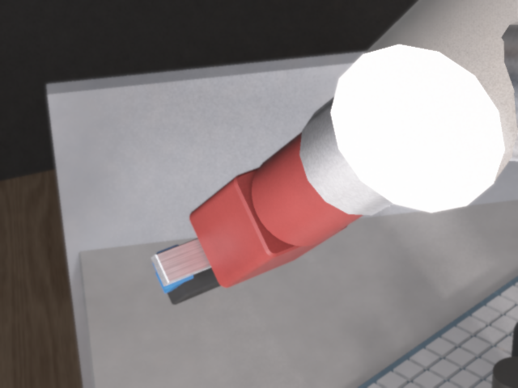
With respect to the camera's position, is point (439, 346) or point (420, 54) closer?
point (420, 54)

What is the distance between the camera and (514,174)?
1256mm

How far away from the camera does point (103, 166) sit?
1181 millimetres

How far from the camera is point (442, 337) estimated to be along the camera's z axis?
1.069 metres

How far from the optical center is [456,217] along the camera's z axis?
1.249 metres

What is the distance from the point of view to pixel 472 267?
1178 mm

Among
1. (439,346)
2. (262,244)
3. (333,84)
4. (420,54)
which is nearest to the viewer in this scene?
(420,54)

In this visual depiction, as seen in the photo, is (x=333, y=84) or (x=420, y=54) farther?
(x=333, y=84)

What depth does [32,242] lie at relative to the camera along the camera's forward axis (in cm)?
289.3

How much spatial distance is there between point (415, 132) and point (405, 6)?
2.891 meters

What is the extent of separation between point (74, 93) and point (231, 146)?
14.4 cm

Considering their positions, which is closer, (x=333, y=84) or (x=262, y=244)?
(x=262, y=244)

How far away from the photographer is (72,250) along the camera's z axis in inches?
47.96

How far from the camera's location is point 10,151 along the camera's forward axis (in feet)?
10.139

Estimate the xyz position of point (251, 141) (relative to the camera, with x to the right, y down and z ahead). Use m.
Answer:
(-0.007, -0.046, 1.193)

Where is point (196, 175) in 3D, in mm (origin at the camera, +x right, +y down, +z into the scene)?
(-54, -16, 1201)

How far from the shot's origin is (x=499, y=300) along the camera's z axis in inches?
43.57

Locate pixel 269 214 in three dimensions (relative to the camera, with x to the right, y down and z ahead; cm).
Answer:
(0.4, 0.8, 56.8)

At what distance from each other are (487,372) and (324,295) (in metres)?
0.174

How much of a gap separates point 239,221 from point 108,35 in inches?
98.77

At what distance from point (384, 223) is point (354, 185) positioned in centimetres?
73.2

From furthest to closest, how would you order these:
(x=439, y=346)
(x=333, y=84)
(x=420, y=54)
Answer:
(x=333, y=84)
(x=439, y=346)
(x=420, y=54)

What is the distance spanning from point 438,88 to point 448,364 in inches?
24.25
